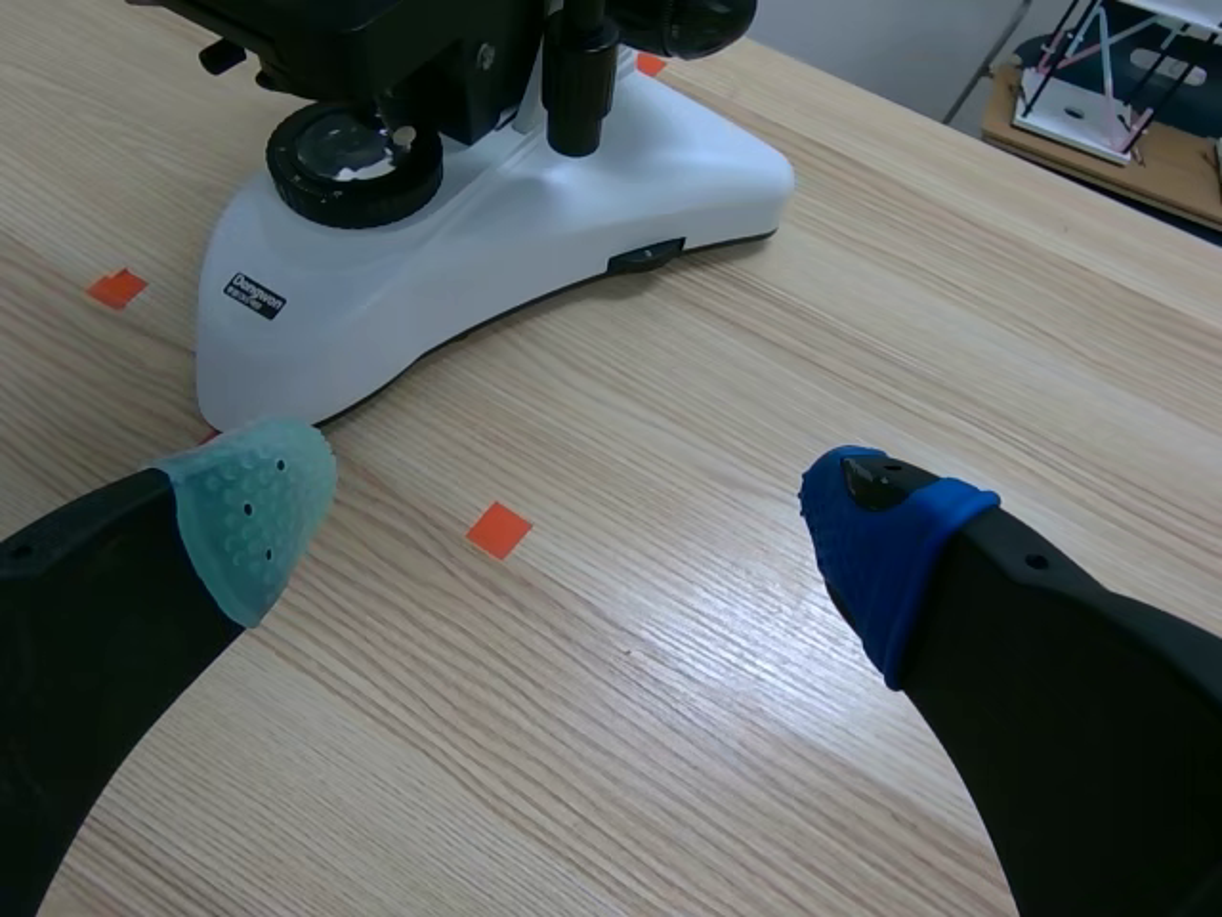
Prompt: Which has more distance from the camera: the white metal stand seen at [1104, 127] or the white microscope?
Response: The white metal stand is deeper.

